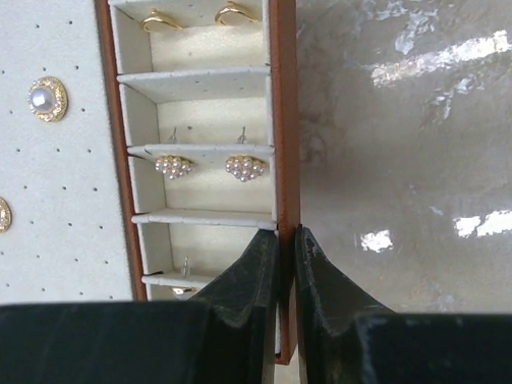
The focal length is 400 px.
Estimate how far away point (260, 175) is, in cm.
14.6
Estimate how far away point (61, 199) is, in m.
0.155
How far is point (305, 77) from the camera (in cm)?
23.8
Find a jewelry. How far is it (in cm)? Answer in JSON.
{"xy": [48, 95], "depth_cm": 14.2}
